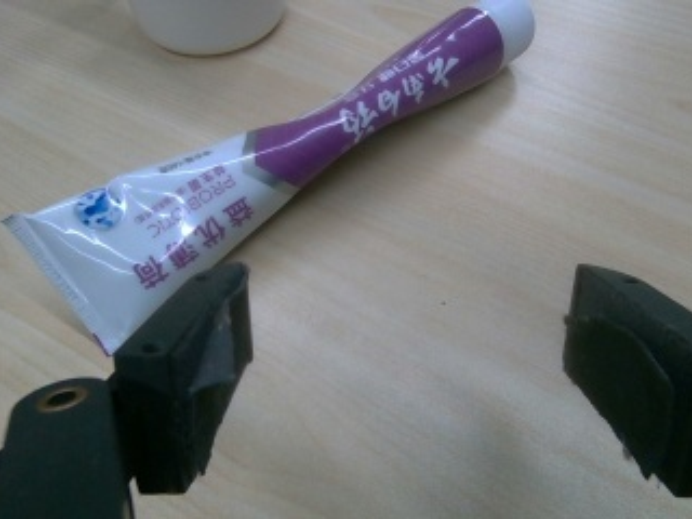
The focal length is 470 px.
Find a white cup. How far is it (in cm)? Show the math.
Position in the image: (202, 27)
Edge pixels: (141, 28), (273, 28)
Span in the image = 273 - 141 = 132 px
Physical span ~ 5.9 cm
Distance from the camera = focal length * physical span / span in the image = 470 * 5.9 / 132 = 21.0 cm
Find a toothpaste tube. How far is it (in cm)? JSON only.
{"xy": [122, 243], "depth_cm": 13.2}
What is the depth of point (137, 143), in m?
0.188
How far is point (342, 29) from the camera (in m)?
0.227
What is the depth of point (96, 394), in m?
0.062
